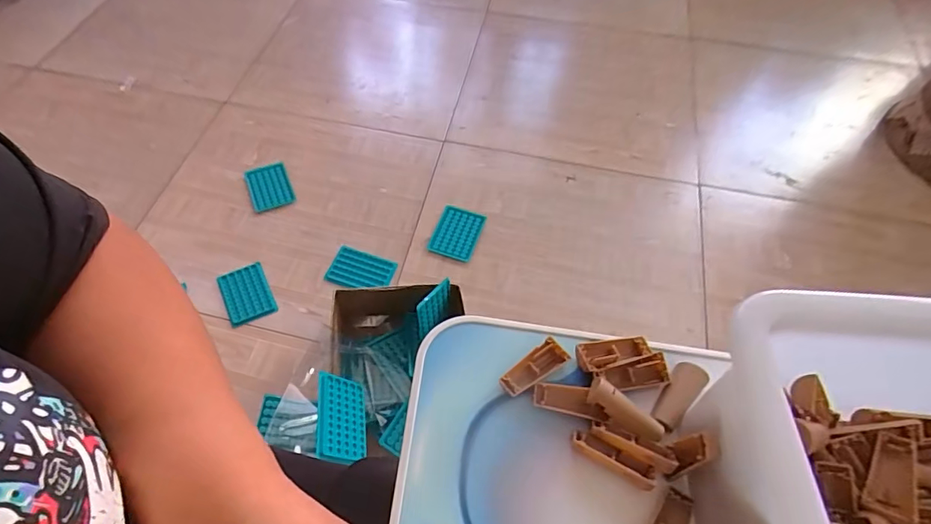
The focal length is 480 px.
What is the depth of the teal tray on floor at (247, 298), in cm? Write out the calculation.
Endpoints: (237, 269), (255, 320)
Actual span ≈ 10.7 cm
Span in pixels = √((255 − 237)² + (320 − 269)²) = 54 px
Distance = focal length × actual span ÷ span in pixels = 480 × 10.7 ÷ 54 = 95.1 cm
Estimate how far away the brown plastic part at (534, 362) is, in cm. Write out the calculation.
Endpoints: (505, 391), (561, 346)
Actual span ≈ 4.9 cm
Span in pixels = √((561 − 505)² + (391 − 346)²) = 72 px
Distance = focal length × actual span ÷ span in pixels = 480 × 4.9 ÷ 72 = 32.7 cm
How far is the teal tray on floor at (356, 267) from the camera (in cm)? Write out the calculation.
Endpoints: (331, 262), (391, 282)
Actual span ≈ 13.1 cm
Span in pixels = √((391 − 331)² + (282 − 262)²) = 63 px
Distance = focal length × actual span ÷ span in pixels = 480 × 13.1 ÷ 63 = 99.8 cm
